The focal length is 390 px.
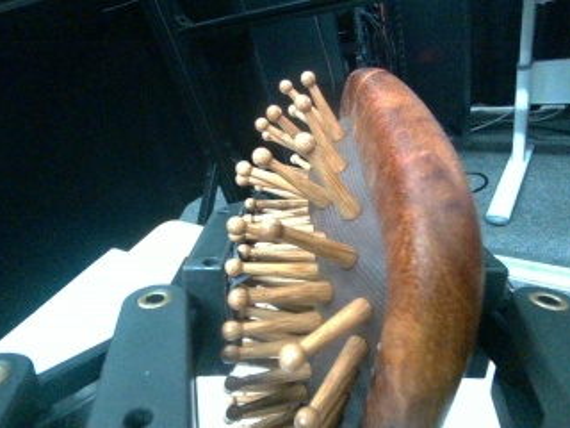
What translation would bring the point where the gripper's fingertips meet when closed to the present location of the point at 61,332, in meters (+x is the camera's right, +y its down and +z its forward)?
(-0.261, 0.127, 0.323)

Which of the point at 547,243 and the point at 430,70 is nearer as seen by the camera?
the point at 547,243

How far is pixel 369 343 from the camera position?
81 millimetres

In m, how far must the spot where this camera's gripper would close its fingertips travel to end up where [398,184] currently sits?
0.048

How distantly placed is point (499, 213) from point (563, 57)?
1.757 feet

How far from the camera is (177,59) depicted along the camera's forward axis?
1.285 metres

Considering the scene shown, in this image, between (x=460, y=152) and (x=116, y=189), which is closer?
(x=116, y=189)

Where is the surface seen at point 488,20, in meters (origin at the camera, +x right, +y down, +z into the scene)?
(0.806, -0.764, 1.512)

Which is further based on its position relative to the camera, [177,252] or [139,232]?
[139,232]

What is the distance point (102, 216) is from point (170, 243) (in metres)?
0.788

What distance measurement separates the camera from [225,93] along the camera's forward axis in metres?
1.401

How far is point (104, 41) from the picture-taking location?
1151 mm

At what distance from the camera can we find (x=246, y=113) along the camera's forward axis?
1.417m

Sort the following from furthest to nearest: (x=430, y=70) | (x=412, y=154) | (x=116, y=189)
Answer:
(x=430, y=70)
(x=116, y=189)
(x=412, y=154)

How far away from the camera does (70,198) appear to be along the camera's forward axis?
1.134 metres

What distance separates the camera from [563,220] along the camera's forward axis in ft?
3.900

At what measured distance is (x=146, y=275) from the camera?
480mm

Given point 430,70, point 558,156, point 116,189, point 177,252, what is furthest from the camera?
point 430,70

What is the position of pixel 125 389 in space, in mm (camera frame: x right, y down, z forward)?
(-23, 25, 55)

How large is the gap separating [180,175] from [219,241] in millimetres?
1437

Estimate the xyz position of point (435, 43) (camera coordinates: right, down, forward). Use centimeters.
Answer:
(60.3, -68.1, 153.8)

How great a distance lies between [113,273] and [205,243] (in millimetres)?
460

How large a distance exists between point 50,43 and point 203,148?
22.96 inches

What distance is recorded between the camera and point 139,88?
127.2 centimetres

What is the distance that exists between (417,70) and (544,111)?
57.8 cm

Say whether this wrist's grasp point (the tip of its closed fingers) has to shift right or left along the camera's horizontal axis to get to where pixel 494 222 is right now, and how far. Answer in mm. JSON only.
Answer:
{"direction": "right", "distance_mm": 680}

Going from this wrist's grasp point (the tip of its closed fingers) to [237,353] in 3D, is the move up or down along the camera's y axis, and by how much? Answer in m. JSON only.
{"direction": "down", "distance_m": 0.024}
